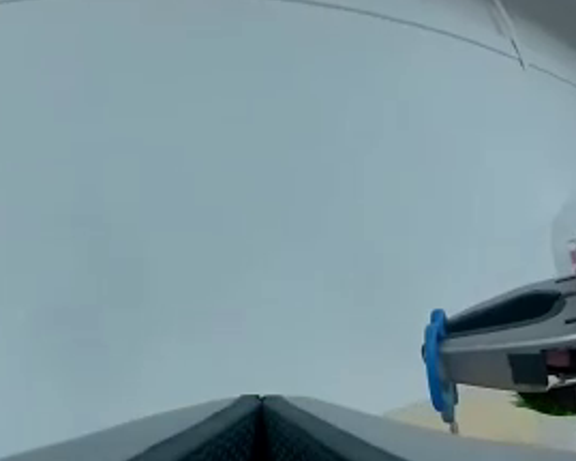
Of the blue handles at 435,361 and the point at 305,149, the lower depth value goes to the blue handles at 435,361.
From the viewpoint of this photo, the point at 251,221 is 0.775 m away.
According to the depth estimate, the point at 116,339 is 0.611 m from the camera.
